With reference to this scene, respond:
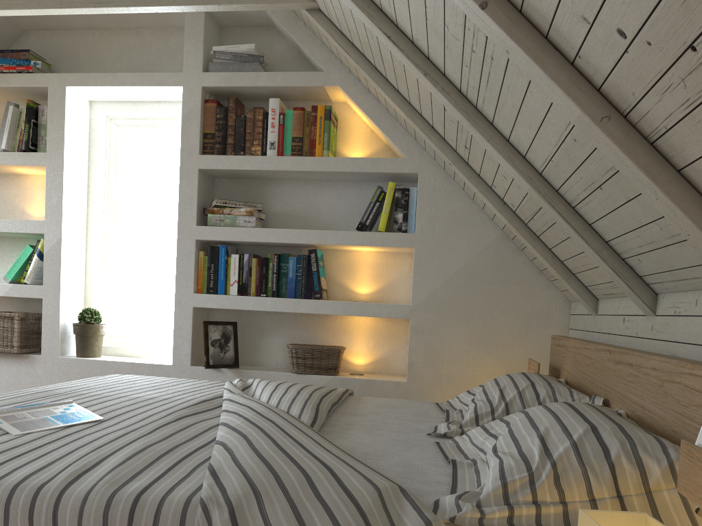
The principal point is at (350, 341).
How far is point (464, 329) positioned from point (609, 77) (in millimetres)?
1805

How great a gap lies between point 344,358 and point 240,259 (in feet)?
2.28

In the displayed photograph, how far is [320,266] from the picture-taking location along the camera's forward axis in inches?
113

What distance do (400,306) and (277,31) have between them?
1507 mm

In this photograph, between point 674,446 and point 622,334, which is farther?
point 622,334

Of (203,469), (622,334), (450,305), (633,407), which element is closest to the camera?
(203,469)

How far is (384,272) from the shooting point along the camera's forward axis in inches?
116

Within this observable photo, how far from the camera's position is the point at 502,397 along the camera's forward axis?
1.69 m

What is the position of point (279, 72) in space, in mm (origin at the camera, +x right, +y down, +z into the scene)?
(-329, -1236, 2768)

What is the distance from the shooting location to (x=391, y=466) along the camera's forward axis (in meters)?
1.27

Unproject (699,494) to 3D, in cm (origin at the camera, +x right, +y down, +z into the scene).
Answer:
(46, 20, 80)

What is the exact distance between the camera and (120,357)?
3.15m

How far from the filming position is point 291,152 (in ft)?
9.28

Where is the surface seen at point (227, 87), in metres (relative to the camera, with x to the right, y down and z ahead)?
(-0.58, -1.19, 2.82)

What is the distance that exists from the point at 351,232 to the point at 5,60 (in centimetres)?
192

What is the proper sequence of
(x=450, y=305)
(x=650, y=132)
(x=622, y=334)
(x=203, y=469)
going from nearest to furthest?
1. (x=650, y=132)
2. (x=203, y=469)
3. (x=622, y=334)
4. (x=450, y=305)

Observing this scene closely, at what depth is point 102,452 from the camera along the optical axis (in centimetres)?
117

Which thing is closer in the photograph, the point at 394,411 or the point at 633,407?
the point at 633,407

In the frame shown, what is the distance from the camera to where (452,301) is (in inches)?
106

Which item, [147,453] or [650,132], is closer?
[650,132]

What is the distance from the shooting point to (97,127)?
10.3ft

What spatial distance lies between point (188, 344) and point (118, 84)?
129cm

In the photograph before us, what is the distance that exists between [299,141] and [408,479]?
6.72ft
